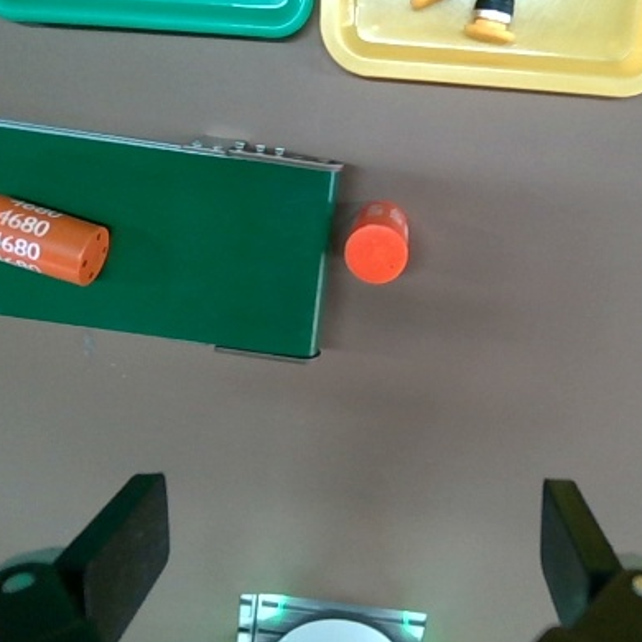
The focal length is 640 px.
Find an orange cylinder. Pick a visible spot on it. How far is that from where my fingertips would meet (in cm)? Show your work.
Where the fingertips would meet: at (360, 494), depth: about 16.4 cm
Orange cylinder: at (38, 239), depth: about 44.7 cm
Ahead = object depth - fingertip depth = 44.7 - 16.4 = 28.3 cm
Right of the fingertips: about -24.6 cm
Down from the fingertips: about -7.6 cm
Total distance = sqrt(ahead^2 + right^2 + down^2) = sqrt(28.3^2 + (-24.6)^2 + (-7.6)^2) = 38.3 cm
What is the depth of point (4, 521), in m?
0.64
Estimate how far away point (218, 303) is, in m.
0.49
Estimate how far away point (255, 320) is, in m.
0.49
